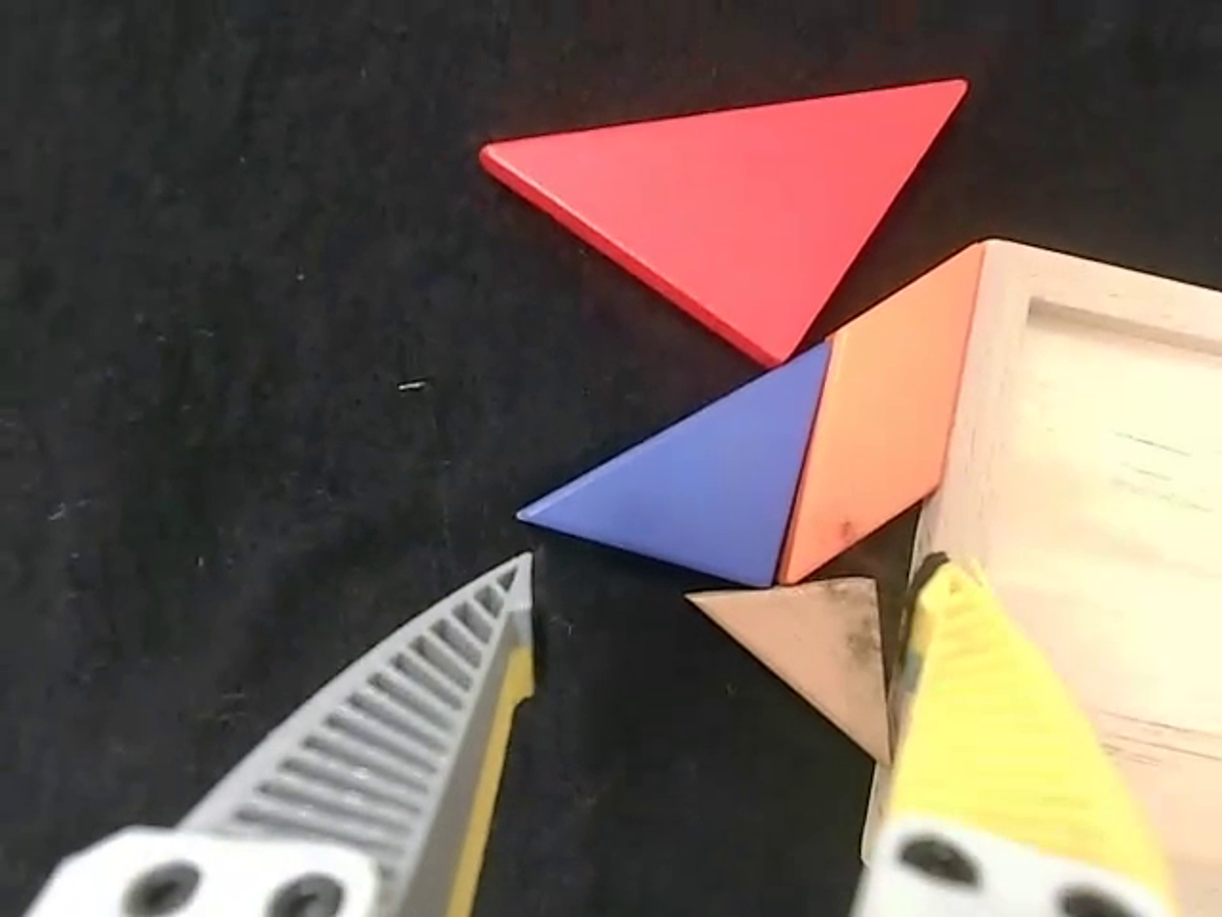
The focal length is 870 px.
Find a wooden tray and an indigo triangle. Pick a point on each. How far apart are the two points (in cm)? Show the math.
Wooden tray: at (1003, 404), depth ≈ 16.3 cm
Indigo triangle: at (697, 490), depth ≈ 15.6 cm
Difference in the image plane ≈ 6.0 cm
Depth difference = 16.3 - 15.6 = 0.7 cm
Straight-line distance = √(difference in the image plane² + depth difference²) = √(6.0² + 0.7²) = 6.0 cm
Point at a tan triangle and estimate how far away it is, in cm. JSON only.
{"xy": [812, 640], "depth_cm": 15.6}
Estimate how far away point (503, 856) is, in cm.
15.6
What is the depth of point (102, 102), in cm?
16.0
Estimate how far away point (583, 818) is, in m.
0.157
